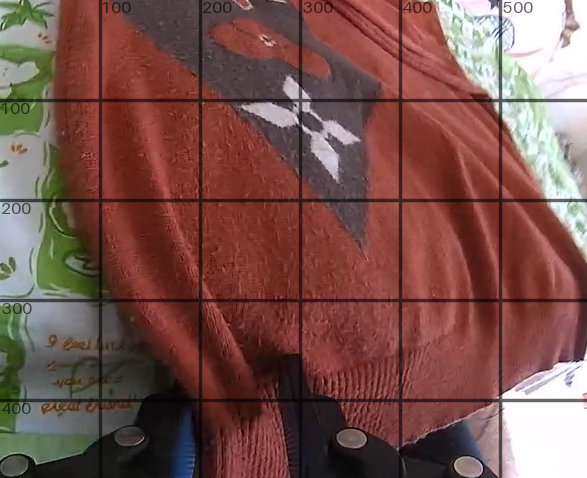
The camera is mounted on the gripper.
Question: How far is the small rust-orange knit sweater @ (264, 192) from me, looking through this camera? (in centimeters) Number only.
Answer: 13.1

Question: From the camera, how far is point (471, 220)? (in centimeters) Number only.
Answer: 22.8

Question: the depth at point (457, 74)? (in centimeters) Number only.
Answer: 44.6

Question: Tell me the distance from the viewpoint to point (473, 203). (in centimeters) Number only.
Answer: 23.3

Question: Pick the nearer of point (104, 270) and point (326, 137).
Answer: point (104, 270)

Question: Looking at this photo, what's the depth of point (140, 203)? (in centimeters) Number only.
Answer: 10.1

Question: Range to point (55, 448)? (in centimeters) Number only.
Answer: 7.9

